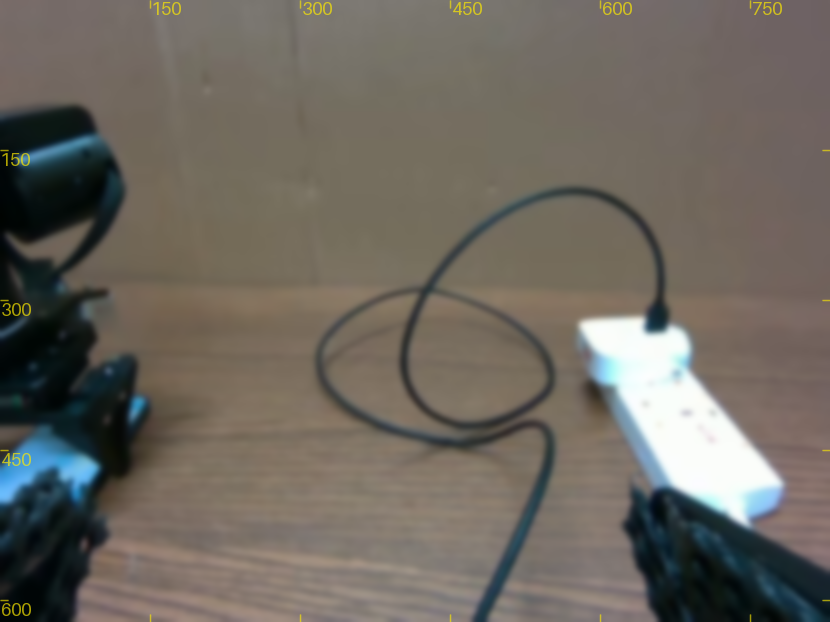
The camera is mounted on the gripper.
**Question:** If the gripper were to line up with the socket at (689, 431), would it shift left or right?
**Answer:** Right.

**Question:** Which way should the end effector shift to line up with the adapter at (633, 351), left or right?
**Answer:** Right.

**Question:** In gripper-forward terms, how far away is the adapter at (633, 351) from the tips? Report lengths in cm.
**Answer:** 26.9 cm.

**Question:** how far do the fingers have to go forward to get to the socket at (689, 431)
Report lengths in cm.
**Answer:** 21.4 cm.

